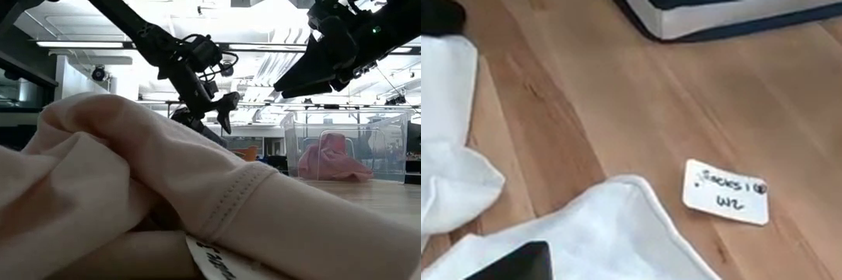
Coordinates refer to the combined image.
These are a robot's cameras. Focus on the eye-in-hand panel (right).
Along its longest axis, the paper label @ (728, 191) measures 5.0cm.
